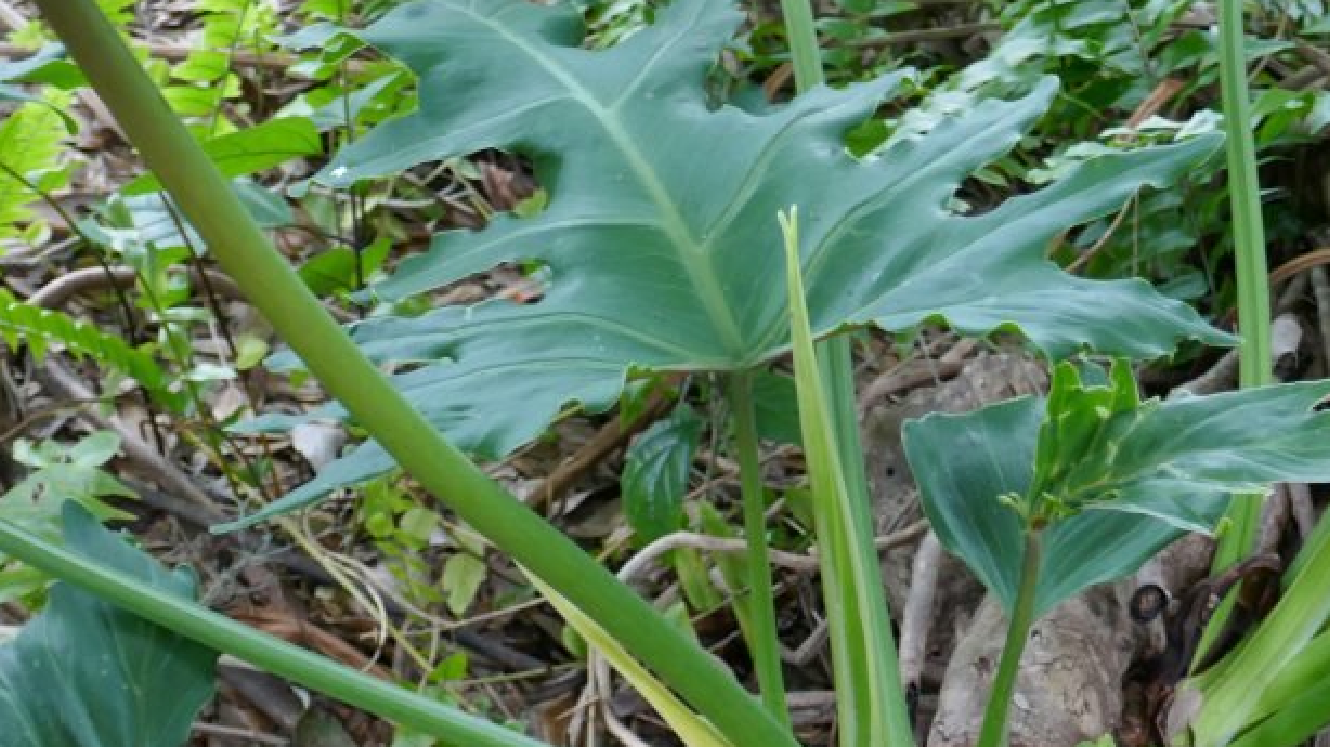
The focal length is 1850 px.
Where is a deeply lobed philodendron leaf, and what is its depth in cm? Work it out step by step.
Pixel: (709, 221)
Edges: (330, 180), (1222, 334)
Apparent size = sqrt((1222 - 330)^2 + (334 - 180)^2) = 905 px
True size ≈ 37.1 cm
Distance = focal length * true size / apparent size = 1850 * 37.1 / 905 = 75.8 cm
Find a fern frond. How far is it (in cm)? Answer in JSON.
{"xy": [24, 330], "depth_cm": 97.5}
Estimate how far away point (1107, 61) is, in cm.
105.8
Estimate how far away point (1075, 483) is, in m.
0.631
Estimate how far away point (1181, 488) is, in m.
0.637
